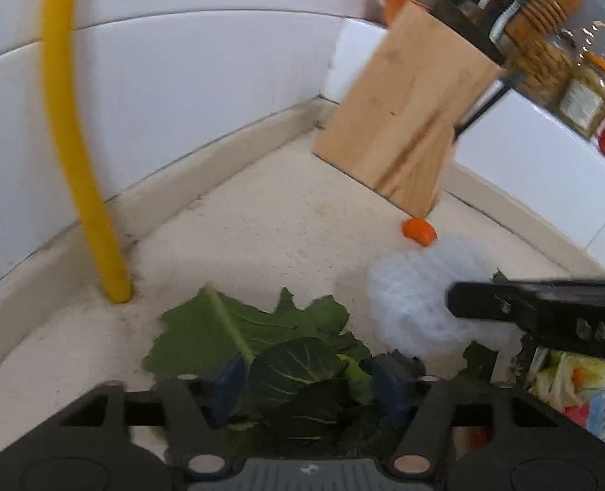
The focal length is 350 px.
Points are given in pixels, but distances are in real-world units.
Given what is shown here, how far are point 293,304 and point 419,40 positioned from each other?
0.269 meters

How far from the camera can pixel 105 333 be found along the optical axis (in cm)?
19.7

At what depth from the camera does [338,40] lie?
415mm

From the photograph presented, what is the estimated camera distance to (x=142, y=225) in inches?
10.14

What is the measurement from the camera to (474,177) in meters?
0.421

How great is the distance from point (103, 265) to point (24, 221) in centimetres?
6.2

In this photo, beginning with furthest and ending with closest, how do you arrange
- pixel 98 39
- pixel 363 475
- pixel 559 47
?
pixel 559 47, pixel 98 39, pixel 363 475

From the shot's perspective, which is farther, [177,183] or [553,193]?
[553,193]

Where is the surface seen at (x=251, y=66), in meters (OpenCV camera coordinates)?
(-0.048, -0.171, 0.299)

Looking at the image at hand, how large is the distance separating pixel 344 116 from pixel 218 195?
0.165m

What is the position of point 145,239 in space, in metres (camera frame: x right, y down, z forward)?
(-0.126, -0.007, 0.262)

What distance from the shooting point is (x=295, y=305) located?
0.251 meters

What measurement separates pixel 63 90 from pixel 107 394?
14.9 cm

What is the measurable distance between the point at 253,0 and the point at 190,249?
21.8cm

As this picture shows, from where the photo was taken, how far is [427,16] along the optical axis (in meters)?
0.263

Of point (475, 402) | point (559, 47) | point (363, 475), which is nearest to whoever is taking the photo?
point (363, 475)

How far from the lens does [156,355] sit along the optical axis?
7.70 inches

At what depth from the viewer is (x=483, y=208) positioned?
1.416ft

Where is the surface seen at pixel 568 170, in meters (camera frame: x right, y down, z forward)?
(0.347, -0.109, 0.355)

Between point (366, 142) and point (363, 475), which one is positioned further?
point (366, 142)

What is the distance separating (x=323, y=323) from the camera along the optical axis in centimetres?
23.9

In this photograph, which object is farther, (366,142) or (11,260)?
(366,142)

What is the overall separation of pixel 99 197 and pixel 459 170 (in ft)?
1.361
